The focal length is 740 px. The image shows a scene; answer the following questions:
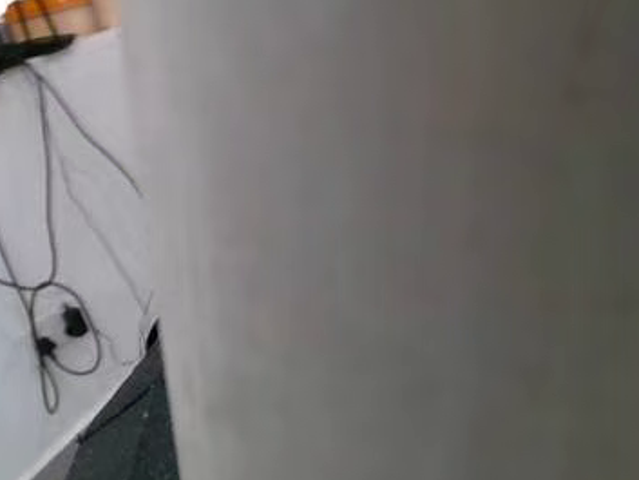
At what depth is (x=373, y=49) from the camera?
4.3 cm

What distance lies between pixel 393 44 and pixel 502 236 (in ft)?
0.045

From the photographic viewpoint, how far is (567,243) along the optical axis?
0.151 feet

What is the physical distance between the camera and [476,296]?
0.155 feet

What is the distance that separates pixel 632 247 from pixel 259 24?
0.027 metres

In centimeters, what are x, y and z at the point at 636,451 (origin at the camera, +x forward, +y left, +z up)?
(5.1, -2.2, -1.5)

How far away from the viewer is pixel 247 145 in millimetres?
47

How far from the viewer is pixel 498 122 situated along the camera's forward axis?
0.143ft

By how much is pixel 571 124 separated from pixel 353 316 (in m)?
0.019

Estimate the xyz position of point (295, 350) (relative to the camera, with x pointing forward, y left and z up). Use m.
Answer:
(0.051, 0.002, -0.008)

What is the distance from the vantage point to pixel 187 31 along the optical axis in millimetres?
45

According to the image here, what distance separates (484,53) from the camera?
0.138 ft

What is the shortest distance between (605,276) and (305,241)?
0.019 meters

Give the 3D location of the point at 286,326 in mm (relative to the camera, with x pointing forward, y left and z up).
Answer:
(51, 2, -6)

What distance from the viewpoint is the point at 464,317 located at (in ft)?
0.157

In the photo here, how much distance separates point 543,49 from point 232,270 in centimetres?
2.5

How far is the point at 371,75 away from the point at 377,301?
1.5 cm

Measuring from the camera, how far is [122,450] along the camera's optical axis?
7.3 centimetres
